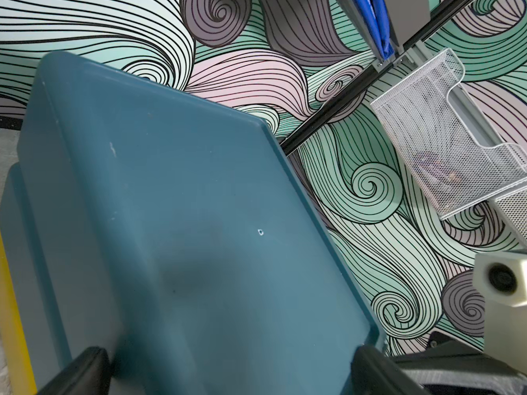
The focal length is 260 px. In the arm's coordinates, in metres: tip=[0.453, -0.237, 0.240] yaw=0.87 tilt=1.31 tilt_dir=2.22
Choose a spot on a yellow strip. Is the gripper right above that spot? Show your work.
Yellow strip: at (2, 291)
Spot straight below the gripper: (212, 364)
Gap right in the picture: about -0.084 m
Gap up in the picture: about 0.073 m
Picture right, in the arm's axes = (cos(yaw), sin(yaw)) = (cos(0.87), sin(0.87)) = (0.645, 0.764)
Picture up, in the arm's axes = (-sin(yaw), cos(yaw)) = (-0.764, 0.645)
Move = gap right * picture right + gap up * picture up = -0.084 * (0.645, 0.764) + 0.073 * (-0.764, 0.645) = (-0.110, -0.017) m
New position = tip + move = (0.453, -0.237) + (-0.110, -0.017) = (0.343, -0.254) m
Length of the move = sqrt((-0.110)^2 + (-0.017)^2) = 0.111 m
Lined up (within 0.02 m)? 0.111 >= 0.02, so no
